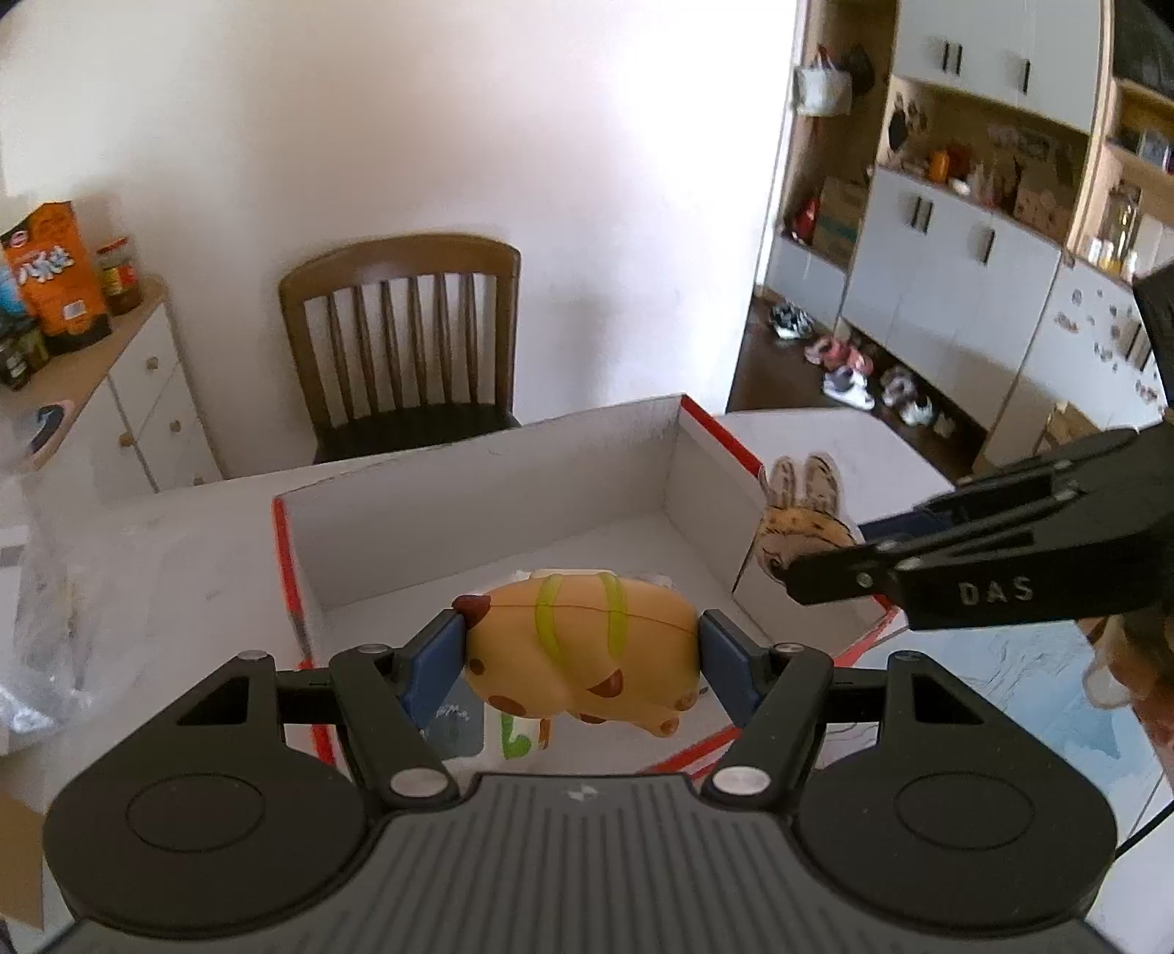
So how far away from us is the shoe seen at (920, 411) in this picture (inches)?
78.0 inches.
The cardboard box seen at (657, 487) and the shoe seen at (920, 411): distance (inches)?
82.6 inches.
